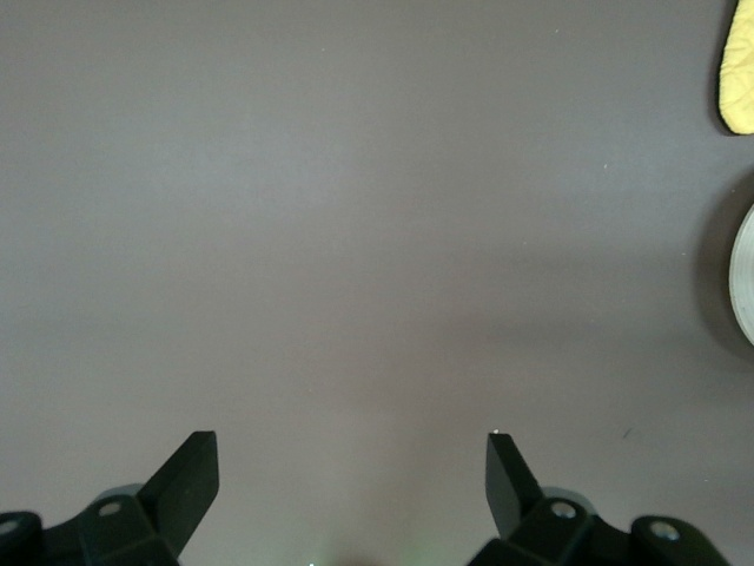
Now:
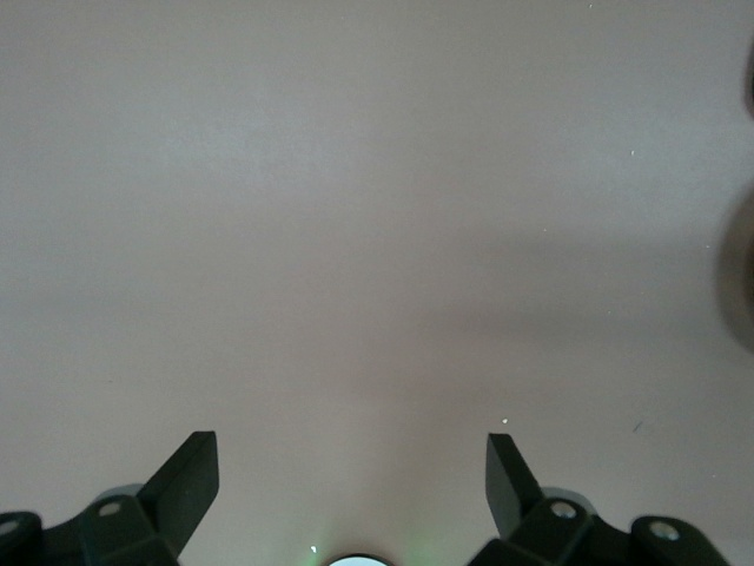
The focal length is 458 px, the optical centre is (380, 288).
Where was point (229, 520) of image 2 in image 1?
[227, 540]
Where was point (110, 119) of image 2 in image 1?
[105, 151]
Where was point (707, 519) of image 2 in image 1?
[702, 525]
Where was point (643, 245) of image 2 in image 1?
[621, 255]
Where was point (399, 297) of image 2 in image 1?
[387, 313]
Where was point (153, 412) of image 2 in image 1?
[151, 433]
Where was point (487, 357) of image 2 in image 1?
[475, 369]
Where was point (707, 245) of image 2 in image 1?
[683, 253]
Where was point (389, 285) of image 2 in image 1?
[376, 302]
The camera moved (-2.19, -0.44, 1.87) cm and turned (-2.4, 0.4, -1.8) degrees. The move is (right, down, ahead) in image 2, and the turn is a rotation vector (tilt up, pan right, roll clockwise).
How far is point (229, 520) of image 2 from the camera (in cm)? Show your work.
Same point in image 1: (227, 540)
Lens distortion: small
Without the rotation = (227, 540) rotated by (2.4, -0.4, 1.8) degrees = (219, 511)
Disparity in x = 219 - 229 = -10 px
Pixels from centre = 219 - 380 = -161 px
Depth = (focal length × move right - pixels from centre × move ahead) / disparity = (458 × (-2.19) - (-161) × 1.87) / (-10) = (-1003.02 - (-301.07)) / (-10) = -701.95 / (-10) = 70.2 cm
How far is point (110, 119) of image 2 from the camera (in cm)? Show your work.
Same point in image 1: (105, 151)
Lens distortion: small
Without the rotation = (105, 151) rotated by (2.4, -0.4, 1.8) degrees = (102, 120)
Disparity in x = 102 - 110 = -8 px, too small to triangulate
Depth by eye ≈ 58.5 cm
